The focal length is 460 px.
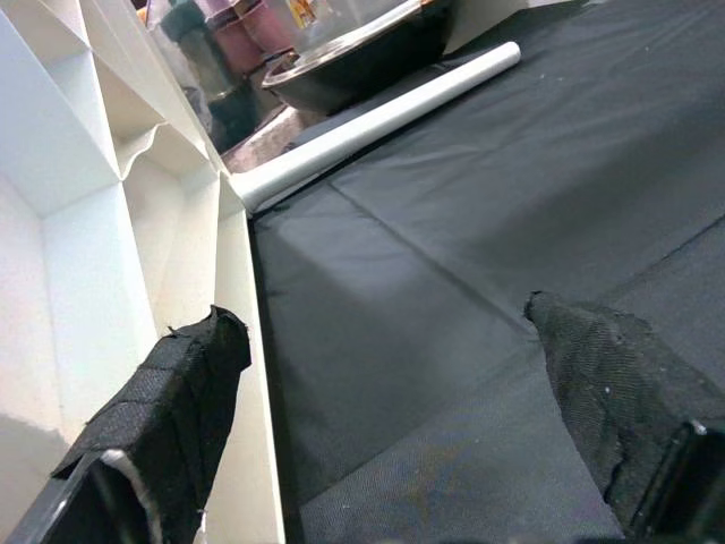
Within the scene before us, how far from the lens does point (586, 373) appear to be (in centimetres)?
8.2

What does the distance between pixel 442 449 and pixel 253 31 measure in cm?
104.9

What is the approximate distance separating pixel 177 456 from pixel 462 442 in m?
0.152

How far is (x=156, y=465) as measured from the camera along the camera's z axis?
0.065 meters

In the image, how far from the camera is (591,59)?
1.592 ft

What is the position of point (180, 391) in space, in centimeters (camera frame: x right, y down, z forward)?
(-2.9, 1.8, 7.2)

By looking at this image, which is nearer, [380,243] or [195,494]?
[195,494]

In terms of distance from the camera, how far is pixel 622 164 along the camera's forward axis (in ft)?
1.022

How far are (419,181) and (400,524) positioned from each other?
0.312 metres

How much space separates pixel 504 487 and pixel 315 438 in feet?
0.325

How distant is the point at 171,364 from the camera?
7.6 cm

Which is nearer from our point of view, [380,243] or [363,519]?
[363,519]

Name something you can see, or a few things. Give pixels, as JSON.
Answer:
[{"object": "dark bowl", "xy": [363, 58]}]

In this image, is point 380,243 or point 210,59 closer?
point 380,243

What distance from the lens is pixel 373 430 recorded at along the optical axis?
0.733 ft

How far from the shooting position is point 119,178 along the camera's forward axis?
209 mm

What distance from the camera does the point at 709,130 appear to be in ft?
0.981

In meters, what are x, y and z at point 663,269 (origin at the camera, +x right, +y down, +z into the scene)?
(0.146, -0.004, 0.226)
